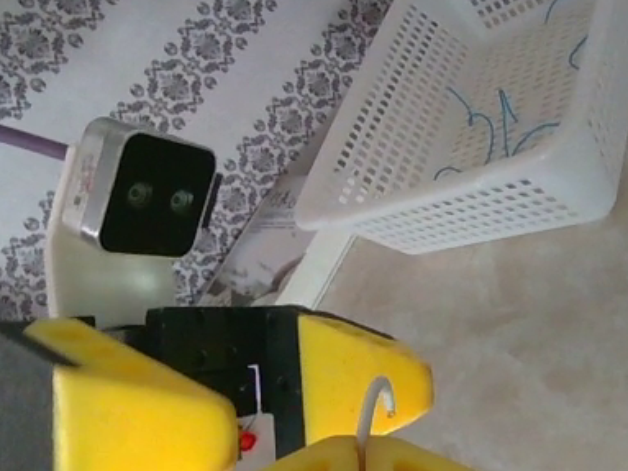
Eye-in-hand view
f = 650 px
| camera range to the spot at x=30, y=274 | 69 cm |
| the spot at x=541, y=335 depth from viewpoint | 40 cm |
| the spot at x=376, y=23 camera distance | 83 cm |
